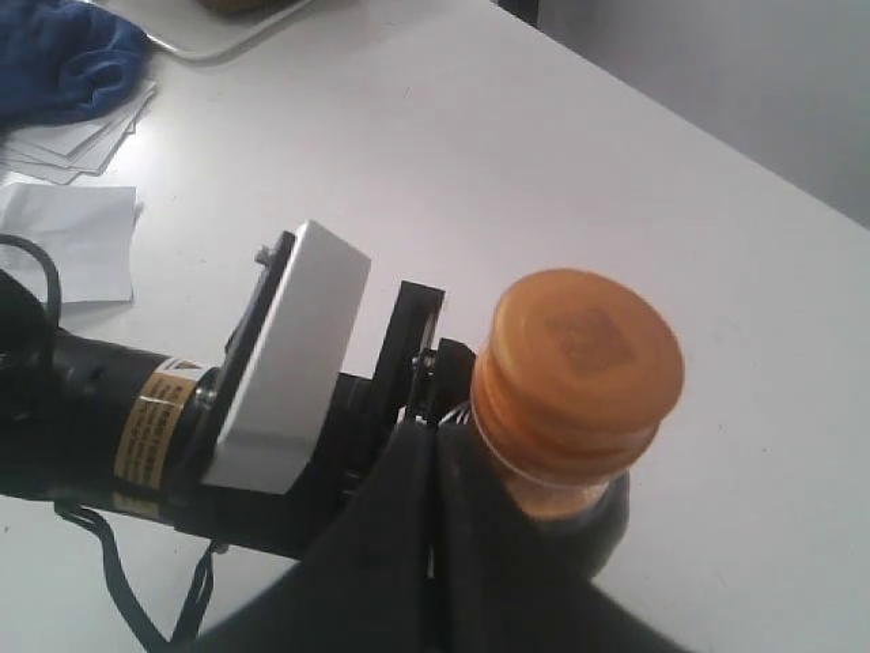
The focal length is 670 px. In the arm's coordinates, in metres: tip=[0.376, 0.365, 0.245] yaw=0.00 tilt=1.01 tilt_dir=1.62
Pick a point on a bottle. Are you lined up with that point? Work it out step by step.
Bottle: at (578, 367)
Where the gripper would land if lowered straight down: below the image
Gap right in the image: about 0.029 m
Gap up in the image: about 0.021 m
Image right, in the arm's axes = (cos(yaw), sin(yaw)) = (cos(0.00), sin(0.00)) = (1.000, 0.000)
Image up, in the arm's axes = (-sin(yaw), cos(yaw)) = (0.000, 1.000)
Move = gap right * image right + gap up * image up = 0.029 * (1.000, 0.000) + 0.021 * (0.000, 1.000) = (0.029, 0.021) m
Goal = tip + move = (0.376, 0.365) + (0.029, 0.021) = (0.405, 0.386) m
Distance to move = sqrt(0.029^2 + 0.021^2) = 0.036 m
Lined up (within 0.02 m)? 0.036 >= 0.02, so no
